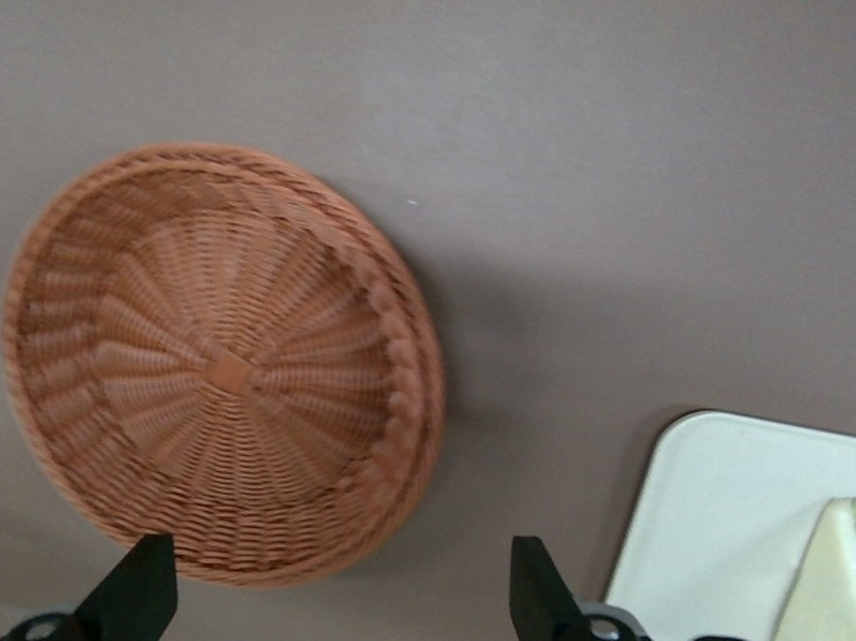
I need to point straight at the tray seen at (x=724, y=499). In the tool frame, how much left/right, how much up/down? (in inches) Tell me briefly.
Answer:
You'd move 9.3 inches right and 3.0 inches down.
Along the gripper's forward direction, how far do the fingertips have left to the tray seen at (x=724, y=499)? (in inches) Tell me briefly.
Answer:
Around 8.0 inches forward.
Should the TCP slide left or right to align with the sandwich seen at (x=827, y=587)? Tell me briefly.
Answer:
Pretty sure it's right.
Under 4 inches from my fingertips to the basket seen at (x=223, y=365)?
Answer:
no
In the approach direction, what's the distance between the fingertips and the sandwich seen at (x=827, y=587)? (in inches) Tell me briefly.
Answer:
About 7.8 inches.
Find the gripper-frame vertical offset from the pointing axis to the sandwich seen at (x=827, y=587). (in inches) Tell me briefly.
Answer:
It's 5.4 inches down in the gripper's frame.
